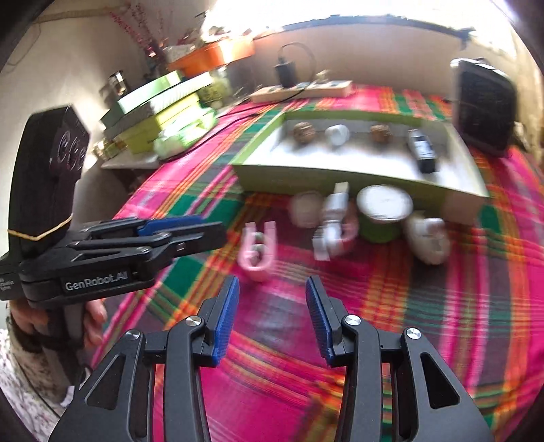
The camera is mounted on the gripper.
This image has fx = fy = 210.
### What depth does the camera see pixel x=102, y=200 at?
approximately 798 millimetres

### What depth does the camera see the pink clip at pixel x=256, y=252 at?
approximately 153 millimetres

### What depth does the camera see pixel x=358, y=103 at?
approximately 332 millimetres

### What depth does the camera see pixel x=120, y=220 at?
approximately 153 millimetres

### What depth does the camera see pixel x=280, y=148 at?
approximately 268 millimetres

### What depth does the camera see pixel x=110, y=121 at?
approximately 394 millimetres

